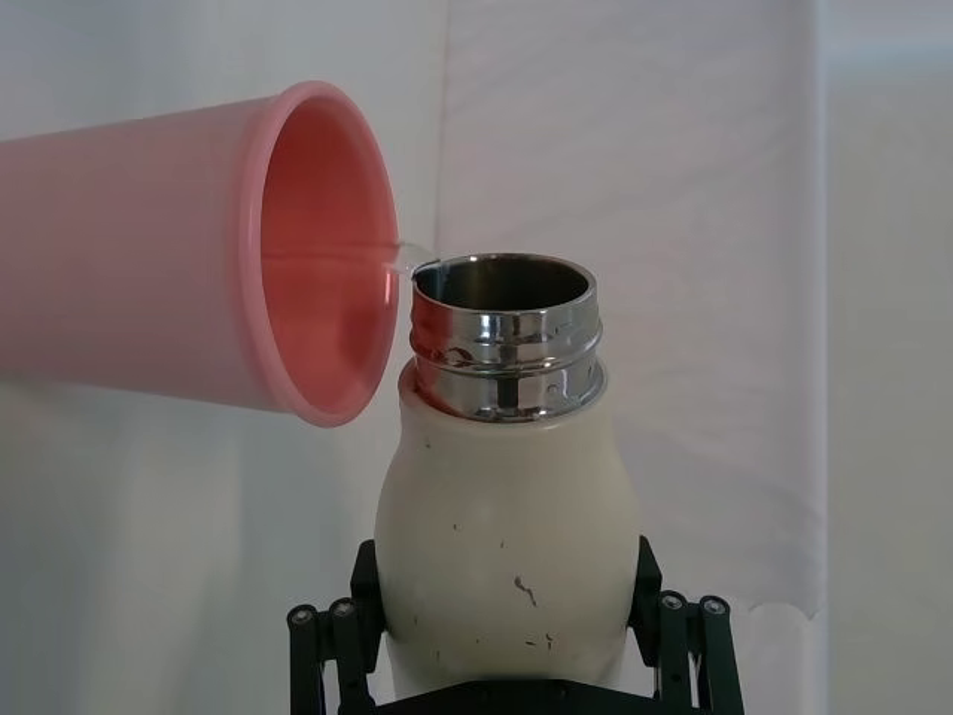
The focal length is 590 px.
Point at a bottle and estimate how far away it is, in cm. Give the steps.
Position in the image: (508, 529)
Edges: (490, 256), (516, 675)
Apparent size = √((516 - 490)² + (675 - 256)²) = 420 px
Real size ≈ 9.8 cm
Distance = focal length × real size / apparent size = 590 × 9.8 / 420 = 13.8 cm
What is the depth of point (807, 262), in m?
0.42
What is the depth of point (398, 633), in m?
0.14
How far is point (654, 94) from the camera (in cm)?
44.3
